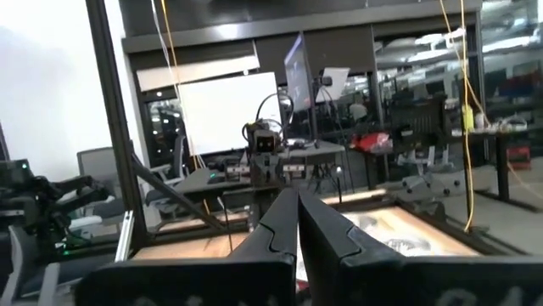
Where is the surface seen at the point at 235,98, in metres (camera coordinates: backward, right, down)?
(-3.449, -0.520, -0.683)

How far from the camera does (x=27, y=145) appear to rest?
2639 millimetres

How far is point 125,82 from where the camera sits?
349.5 centimetres

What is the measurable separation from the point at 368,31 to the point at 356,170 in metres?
1.832

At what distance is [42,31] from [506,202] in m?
5.143

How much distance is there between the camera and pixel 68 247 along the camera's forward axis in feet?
2.544

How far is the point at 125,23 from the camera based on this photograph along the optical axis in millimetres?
3436

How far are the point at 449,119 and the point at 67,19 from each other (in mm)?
4089

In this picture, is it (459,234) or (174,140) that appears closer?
(459,234)

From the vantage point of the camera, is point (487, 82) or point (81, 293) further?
point (487, 82)

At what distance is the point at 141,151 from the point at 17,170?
305.9 centimetres

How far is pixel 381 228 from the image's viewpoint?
0.658m

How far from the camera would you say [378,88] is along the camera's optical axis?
373.6 centimetres

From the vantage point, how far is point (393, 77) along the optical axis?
375.7cm

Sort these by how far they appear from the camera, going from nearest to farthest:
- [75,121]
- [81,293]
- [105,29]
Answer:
[81,293] → [105,29] → [75,121]

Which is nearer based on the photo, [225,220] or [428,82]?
[225,220]

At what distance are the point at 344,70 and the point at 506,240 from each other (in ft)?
7.530

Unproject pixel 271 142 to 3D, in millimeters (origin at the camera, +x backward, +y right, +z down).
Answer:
(-634, -13, -24)

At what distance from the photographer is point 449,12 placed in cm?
367.2

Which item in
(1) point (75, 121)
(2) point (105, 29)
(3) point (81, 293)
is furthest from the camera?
(1) point (75, 121)

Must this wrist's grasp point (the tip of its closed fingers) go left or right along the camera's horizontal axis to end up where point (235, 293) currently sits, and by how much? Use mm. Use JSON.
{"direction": "left", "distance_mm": 16}

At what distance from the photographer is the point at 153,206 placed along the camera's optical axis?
2.847 m

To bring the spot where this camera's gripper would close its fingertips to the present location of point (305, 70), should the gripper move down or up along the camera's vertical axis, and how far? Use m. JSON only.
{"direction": "up", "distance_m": 0.387}

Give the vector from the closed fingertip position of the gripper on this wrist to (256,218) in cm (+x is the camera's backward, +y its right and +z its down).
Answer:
(-66.3, -6.7, 16.7)

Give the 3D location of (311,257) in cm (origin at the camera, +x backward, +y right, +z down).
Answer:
(-8.1, 1.0, 3.1)

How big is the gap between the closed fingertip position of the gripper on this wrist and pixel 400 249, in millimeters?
523

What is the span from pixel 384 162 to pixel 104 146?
11.476 feet
